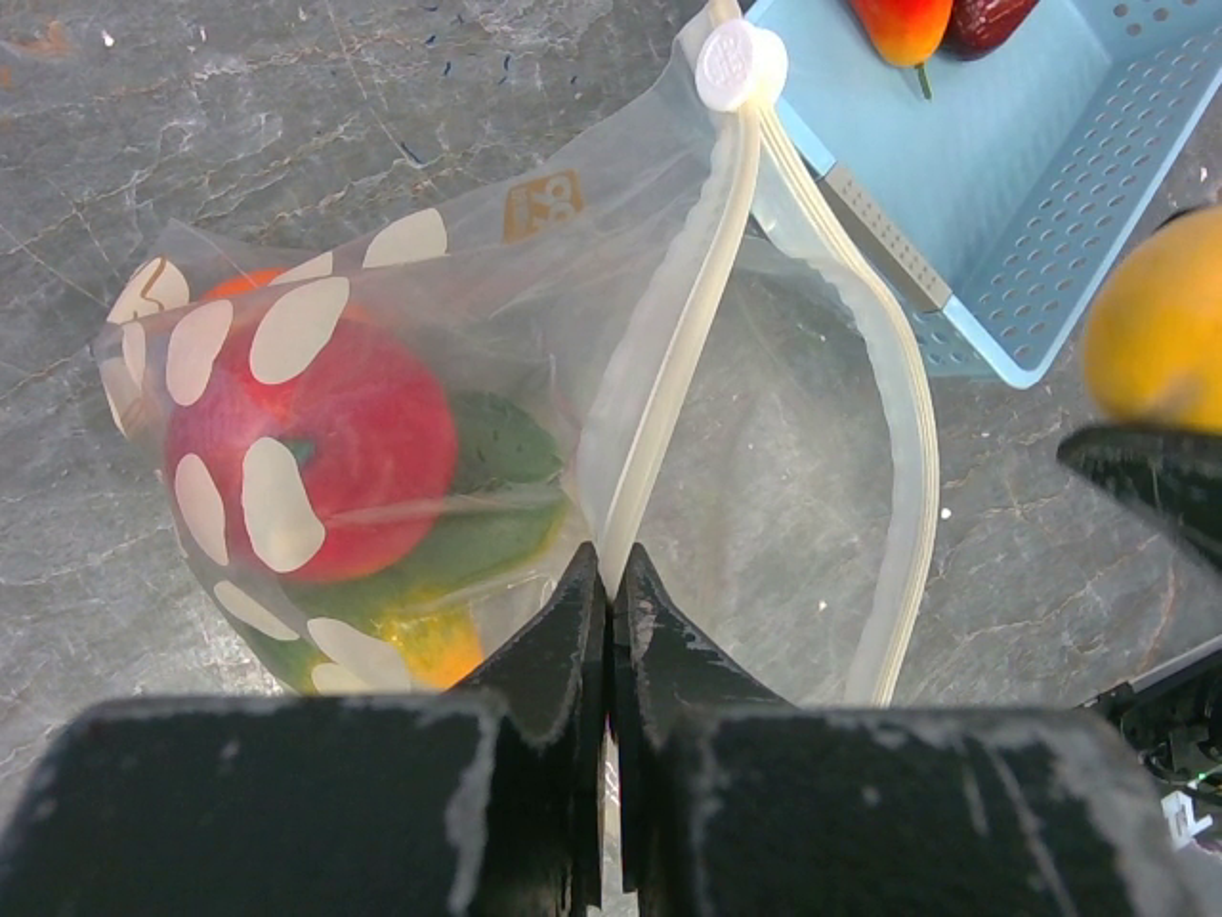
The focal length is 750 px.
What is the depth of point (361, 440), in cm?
19.7
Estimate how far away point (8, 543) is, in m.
0.274
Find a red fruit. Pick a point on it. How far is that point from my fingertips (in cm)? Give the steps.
Where the fingertips would meet: at (610, 553), depth ≈ 14.9 cm
Red fruit: at (363, 419), depth ≈ 19.8 cm
Ahead = object depth − fingertip depth = 19.8 − 14.9 = 4.9 cm
Right of the fingertips ≈ -6.6 cm
Down from the fingertips ≈ -2.9 cm
Straight-line distance = √(ahead² + right² + down²) = √(4.9² + (-6.6)² + (-2.9)²) = 8.7 cm
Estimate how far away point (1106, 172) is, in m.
0.405
